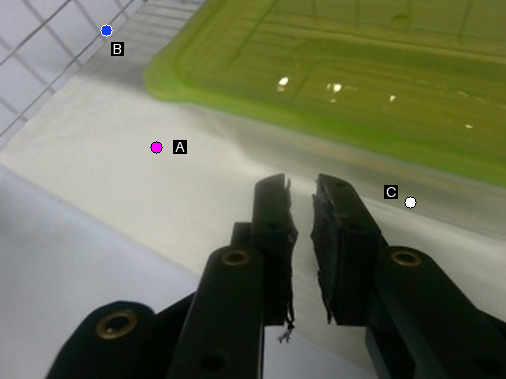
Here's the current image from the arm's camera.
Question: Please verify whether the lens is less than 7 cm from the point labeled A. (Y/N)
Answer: N.

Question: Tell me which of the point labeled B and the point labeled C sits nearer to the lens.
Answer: The point labeled C is closest.

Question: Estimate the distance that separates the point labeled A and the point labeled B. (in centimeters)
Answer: It's about 12.0 cm.

